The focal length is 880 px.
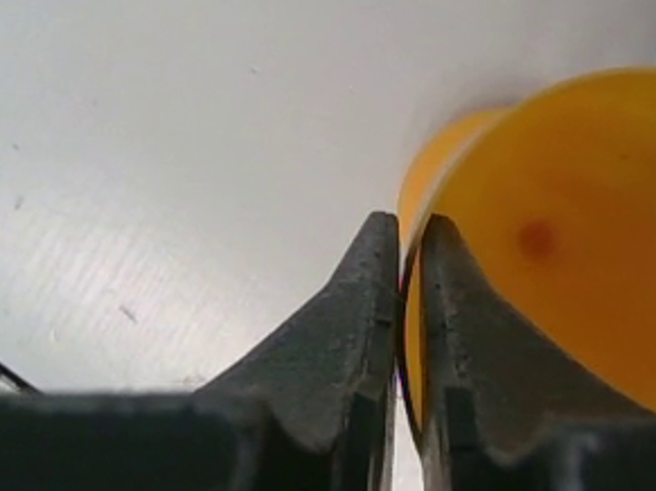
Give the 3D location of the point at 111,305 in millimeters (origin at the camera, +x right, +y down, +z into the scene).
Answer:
(-77, 21, 334)

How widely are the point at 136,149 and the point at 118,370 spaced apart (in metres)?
0.080

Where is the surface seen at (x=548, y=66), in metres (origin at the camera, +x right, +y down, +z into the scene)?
(0.076, -0.062, 0.294)

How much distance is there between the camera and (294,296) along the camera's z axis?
1.046 feet

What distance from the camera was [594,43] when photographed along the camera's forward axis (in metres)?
0.289

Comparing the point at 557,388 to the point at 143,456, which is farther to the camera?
the point at 557,388

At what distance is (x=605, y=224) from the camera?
0.552 ft

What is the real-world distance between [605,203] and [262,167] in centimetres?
17.1

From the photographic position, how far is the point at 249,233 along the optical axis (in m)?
0.321

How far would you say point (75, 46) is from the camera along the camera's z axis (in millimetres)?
330

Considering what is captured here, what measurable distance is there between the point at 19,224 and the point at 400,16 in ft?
0.525

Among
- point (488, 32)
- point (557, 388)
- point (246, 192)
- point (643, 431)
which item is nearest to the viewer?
point (643, 431)

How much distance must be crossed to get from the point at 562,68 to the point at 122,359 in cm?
18.8

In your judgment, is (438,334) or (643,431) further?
(438,334)

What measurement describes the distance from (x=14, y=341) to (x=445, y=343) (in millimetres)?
281

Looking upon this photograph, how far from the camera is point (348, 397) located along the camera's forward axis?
0.258 ft

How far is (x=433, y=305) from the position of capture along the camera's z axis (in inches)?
4.11

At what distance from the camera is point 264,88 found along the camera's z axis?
31.5cm

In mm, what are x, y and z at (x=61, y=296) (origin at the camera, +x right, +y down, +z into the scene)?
(-96, 17, 338)

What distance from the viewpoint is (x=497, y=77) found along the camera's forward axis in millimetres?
298

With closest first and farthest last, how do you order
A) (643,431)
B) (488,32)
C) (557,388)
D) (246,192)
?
(643,431) < (557,388) < (488,32) < (246,192)

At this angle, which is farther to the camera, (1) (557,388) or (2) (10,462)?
(1) (557,388)

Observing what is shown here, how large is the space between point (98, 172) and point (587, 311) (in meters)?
0.212
